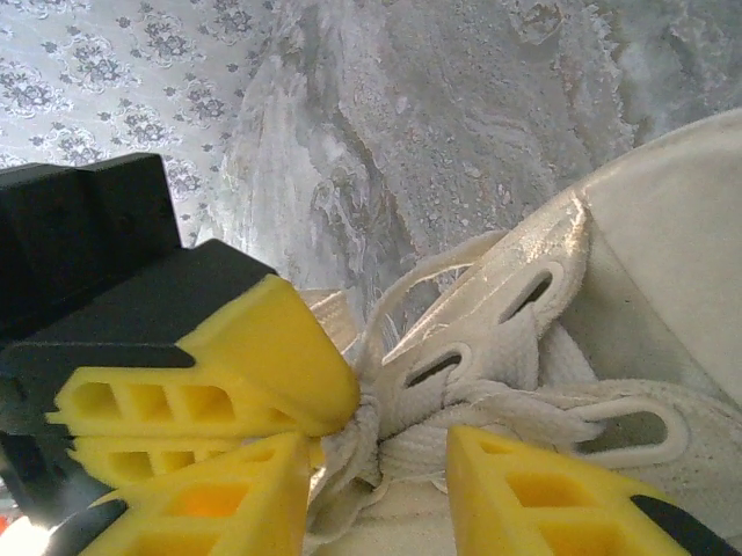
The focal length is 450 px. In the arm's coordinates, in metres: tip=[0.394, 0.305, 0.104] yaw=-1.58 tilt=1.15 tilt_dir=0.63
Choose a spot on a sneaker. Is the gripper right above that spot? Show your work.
Sneaker: pixel (583, 336)
Where the gripper would land: (440, 449)
Gap right in the picture ≈ 0.029 m
Gap up in the picture ≈ 0.022 m
Picture right, in the arm's axes = (cos(yaw), sin(yaw)) = (cos(-1.58), sin(-1.58)) = (-0.009, -1.000)
Picture up, in the arm's axes = (-sin(yaw), cos(yaw)) = (1.000, -0.009)
Move = gap right × picture right + gap up × picture up = 0.029 × (-0.009, -1.000) + 0.022 × (1.000, -0.009) = (0.022, -0.029) m
New position = tip + move = (0.394, 0.305) + (0.022, -0.029) = (0.416, 0.276) m
Length of the move = √(0.022² + (-0.029)²) = 0.036 m
Lined up (within 0.02 m)? 0.036 ≥ 0.02, so no
